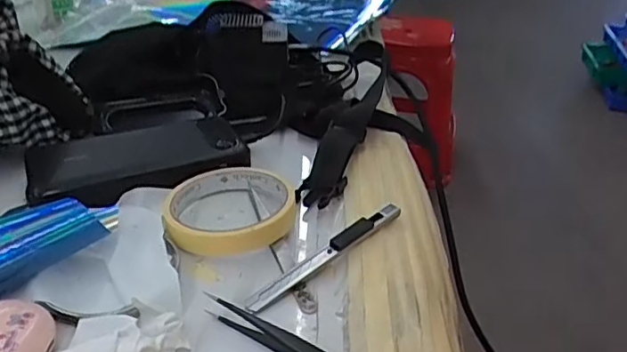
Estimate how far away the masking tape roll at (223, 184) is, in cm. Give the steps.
Edge pixels: (162, 220), (296, 203)
Real size across the line of sight: about 9.2 cm
Size in pixels = sqrt((296 - 162)^2 + (220 - 203)^2) = 135 px
Focal length: about 570 px
Distance = focal length * real size / size in pixels = 570 * 9.2 / 135 = 38.8 cm
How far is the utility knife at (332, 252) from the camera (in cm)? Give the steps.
Edge pixels: (246, 309), (396, 205)
Real size across the line of sight: about 11.4 cm
Size in pixels = sqrt((396 - 246)^2 + (309 - 205)^2) = 183 px
Distance = focal length * real size / size in pixels = 570 * 11.4 / 183 = 35.5 cm
